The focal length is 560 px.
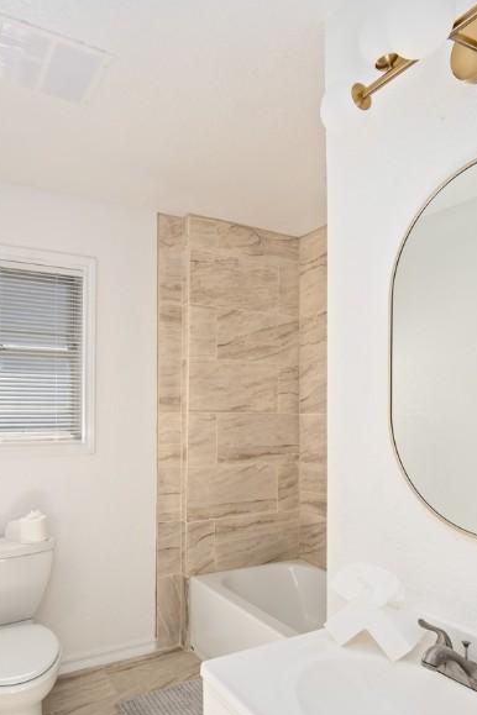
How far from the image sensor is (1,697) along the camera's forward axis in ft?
6.32

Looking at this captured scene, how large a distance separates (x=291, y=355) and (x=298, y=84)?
1800mm

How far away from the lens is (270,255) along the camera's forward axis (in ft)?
11.4

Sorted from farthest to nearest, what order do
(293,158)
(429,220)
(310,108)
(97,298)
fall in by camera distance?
(97,298), (293,158), (310,108), (429,220)

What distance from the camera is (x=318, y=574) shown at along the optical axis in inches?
121

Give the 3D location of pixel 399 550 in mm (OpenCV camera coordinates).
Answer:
(407, 486, 1360)

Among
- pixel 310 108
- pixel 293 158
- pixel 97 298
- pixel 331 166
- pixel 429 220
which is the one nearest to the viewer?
pixel 429 220

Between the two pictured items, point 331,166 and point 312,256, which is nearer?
point 331,166

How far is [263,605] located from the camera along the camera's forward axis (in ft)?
9.96

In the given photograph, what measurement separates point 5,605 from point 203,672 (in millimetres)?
1631

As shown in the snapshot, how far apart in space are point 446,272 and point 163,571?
95.4 inches

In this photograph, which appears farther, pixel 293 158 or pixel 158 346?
pixel 158 346

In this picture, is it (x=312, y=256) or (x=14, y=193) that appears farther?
(x=312, y=256)

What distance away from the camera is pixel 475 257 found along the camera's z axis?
4.15 ft

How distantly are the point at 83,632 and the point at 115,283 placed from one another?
1.87 metres

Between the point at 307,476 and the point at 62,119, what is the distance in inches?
91.2

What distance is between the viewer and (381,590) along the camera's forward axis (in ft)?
4.29

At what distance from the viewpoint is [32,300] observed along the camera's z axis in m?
2.89

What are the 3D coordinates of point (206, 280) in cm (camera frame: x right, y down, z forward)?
(-18, -43, 322)

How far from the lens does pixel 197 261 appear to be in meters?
3.19

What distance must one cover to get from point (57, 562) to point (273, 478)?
1.32m

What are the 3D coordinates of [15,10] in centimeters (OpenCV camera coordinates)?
(-61, -95, 163)

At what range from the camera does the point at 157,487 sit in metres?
3.09
